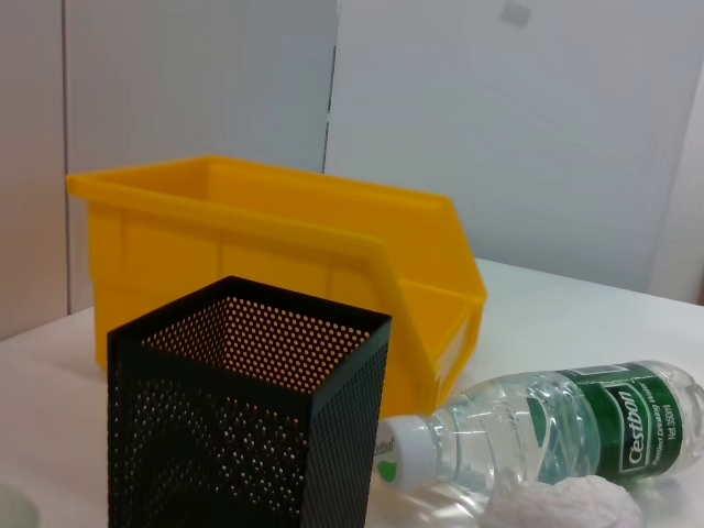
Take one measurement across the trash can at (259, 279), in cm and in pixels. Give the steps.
True size ~ 24.6 cm
Edges: (89, 250), (481, 317)
Size in the image = sqrt((481 - 89)**2 + (317 - 250)**2) = 398 px
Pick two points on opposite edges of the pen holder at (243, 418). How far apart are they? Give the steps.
True size ~ 9.7 cm
Edges: (108, 402), (380, 402)
Size in the image = 380 - 108 = 272 px
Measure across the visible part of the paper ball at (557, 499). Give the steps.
True size ~ 6.5 cm
Edges: (488, 499), (634, 499)
Size in the image = 634 - 488 = 146 px
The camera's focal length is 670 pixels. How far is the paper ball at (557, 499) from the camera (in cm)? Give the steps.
Depth = focal length * true size / size in the image = 670 * 6.5 / 146 = 29.8 cm
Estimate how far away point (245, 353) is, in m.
0.284
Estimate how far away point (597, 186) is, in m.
0.761
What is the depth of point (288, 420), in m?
0.195
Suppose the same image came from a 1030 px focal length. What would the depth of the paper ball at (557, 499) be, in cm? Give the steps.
Depth = focal length * true size / size in the image = 1030 * 6.5 / 146 = 45.9 cm
